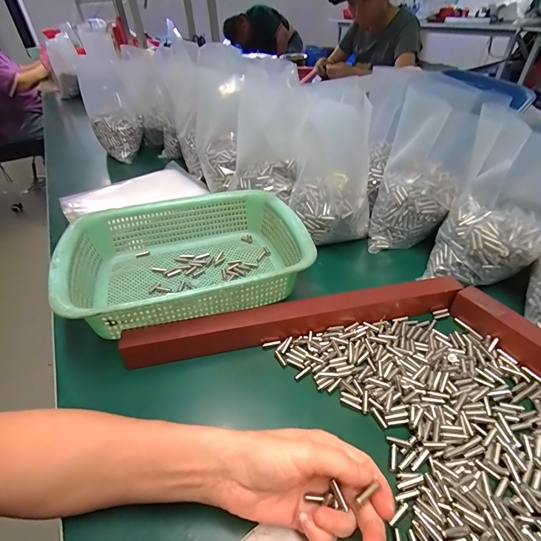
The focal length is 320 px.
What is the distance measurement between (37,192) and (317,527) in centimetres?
253.1

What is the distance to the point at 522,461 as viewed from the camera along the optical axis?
0.270 meters

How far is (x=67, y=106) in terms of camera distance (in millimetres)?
1366

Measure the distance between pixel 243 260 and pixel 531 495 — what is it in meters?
0.392

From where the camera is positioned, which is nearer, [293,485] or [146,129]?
[293,485]

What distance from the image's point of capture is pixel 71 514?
0.240 meters

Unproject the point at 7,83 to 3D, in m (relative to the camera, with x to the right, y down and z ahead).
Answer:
(-1.253, -0.893, 1.534)

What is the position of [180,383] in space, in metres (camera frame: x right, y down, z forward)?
(-0.095, 0.119, 0.338)

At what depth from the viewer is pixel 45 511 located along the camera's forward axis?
235 mm

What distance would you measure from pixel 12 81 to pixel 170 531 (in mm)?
2020

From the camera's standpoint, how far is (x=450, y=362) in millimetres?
340

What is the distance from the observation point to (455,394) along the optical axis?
0.315 metres

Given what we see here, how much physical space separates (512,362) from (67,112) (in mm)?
1766

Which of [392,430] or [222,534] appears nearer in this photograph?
[222,534]

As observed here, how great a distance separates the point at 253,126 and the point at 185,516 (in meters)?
0.485

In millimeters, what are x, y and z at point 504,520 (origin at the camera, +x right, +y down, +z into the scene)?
(169, 180, 232)

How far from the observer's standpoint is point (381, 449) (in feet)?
0.941

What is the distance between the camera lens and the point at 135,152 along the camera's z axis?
839mm

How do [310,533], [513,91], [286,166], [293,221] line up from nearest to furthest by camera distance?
[310,533] → [293,221] → [286,166] → [513,91]

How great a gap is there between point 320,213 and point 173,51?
645 millimetres

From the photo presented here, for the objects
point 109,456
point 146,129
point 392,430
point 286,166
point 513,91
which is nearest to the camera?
point 109,456

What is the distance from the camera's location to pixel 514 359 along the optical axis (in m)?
0.347

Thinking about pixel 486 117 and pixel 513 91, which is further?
pixel 513 91
